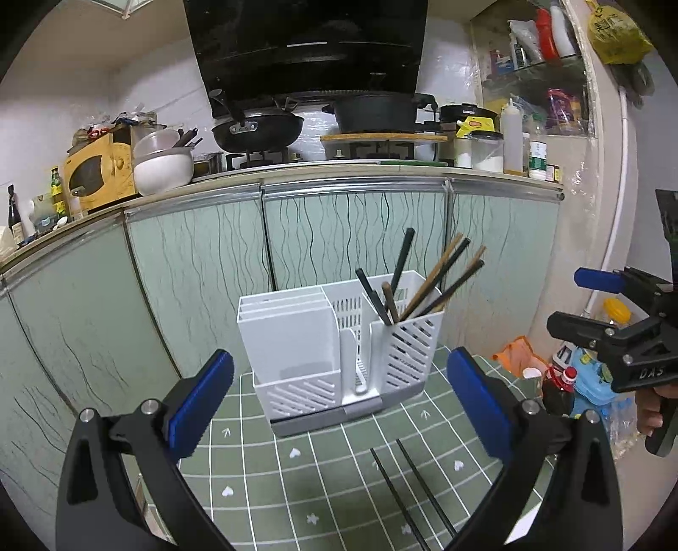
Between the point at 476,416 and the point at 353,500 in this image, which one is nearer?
the point at 476,416

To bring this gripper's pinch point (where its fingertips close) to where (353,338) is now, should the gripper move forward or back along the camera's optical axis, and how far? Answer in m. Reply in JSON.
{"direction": "forward", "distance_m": 0.151}

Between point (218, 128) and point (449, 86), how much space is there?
1025 millimetres

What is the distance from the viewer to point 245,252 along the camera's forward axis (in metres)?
0.628

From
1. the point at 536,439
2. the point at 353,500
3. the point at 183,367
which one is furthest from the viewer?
the point at 183,367

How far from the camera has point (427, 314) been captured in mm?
303

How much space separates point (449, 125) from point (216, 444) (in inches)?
44.48

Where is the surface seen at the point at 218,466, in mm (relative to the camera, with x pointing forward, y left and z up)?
(255, 161, -248)

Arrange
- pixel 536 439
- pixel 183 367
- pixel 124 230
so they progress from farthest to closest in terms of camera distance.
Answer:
pixel 183 367 > pixel 124 230 > pixel 536 439

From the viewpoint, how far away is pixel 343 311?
350 millimetres

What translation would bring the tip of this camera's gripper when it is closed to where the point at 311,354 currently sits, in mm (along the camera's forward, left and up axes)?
(160, 31, -50)

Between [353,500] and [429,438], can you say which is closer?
[353,500]

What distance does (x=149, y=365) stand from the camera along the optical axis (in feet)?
2.147

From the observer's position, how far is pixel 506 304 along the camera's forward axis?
0.711 metres

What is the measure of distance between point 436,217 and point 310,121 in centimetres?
75.0

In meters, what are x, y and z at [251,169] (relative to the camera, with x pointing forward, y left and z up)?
(0.624, 0.233, 0.298)

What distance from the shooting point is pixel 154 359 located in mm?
683

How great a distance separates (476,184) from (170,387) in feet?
3.812

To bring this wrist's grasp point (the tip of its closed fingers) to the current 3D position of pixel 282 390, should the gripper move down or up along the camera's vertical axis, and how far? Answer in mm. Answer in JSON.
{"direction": "down", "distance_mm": 94}

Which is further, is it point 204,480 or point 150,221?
point 150,221

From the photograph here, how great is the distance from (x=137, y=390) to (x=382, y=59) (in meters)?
1.445

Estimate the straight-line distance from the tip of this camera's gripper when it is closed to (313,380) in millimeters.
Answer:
179

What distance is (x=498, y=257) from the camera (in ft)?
2.100

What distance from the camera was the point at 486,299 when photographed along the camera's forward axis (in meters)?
0.696

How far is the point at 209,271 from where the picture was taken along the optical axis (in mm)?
644

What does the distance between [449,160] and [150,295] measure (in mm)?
1120

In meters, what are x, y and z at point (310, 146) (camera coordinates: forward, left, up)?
(1.030, 0.124, 0.590)
